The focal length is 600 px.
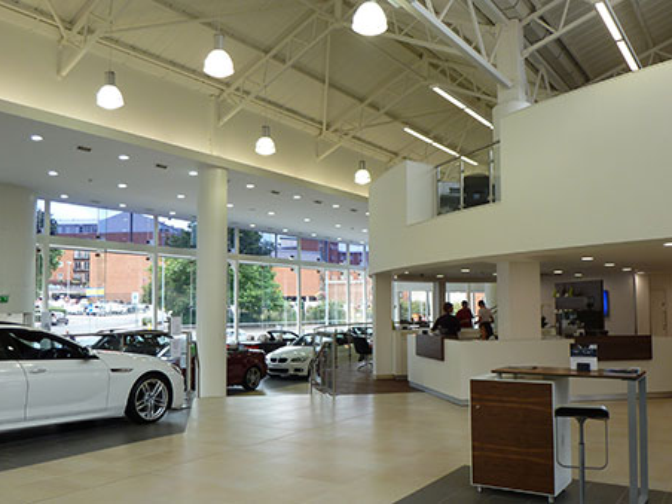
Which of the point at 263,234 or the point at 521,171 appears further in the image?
the point at 263,234

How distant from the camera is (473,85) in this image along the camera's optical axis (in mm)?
16281

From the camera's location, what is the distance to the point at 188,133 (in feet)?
40.9

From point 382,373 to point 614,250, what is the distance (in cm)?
697

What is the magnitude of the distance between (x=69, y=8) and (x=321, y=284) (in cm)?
1785

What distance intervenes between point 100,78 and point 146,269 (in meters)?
8.99

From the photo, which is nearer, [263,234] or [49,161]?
[49,161]

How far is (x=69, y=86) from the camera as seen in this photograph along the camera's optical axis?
33.9ft

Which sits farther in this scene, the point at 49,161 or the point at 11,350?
the point at 49,161

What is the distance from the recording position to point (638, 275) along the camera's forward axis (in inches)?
576

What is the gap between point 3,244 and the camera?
1362cm

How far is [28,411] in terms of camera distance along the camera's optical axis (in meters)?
6.22

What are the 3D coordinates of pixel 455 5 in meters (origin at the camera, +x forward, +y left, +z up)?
(10.80, -2.17, 4.46)

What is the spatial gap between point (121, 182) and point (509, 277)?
9.24 meters

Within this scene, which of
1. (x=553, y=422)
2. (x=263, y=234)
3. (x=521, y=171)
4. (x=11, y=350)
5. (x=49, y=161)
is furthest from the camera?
(x=263, y=234)

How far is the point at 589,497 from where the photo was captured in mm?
4707

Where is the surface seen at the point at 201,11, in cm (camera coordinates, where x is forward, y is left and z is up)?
(1091, 246, 440)

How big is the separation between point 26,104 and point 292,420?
664 cm

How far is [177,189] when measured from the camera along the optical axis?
49.4 feet

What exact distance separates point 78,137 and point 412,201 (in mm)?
6089

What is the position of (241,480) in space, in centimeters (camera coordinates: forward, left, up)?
(523, 83, -201)

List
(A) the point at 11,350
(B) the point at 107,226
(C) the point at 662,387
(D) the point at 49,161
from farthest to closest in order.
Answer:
(B) the point at 107,226, (D) the point at 49,161, (C) the point at 662,387, (A) the point at 11,350

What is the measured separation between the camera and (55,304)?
16.4 m
